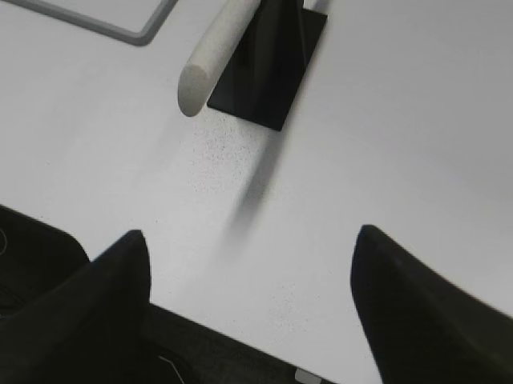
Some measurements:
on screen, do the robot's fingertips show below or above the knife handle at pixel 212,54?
The robot's fingertips appear below the knife handle at pixel 212,54 in the photo.
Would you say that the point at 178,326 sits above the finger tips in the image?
No.
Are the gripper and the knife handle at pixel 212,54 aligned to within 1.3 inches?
no
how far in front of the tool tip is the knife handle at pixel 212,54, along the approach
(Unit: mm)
138 millimetres or so.
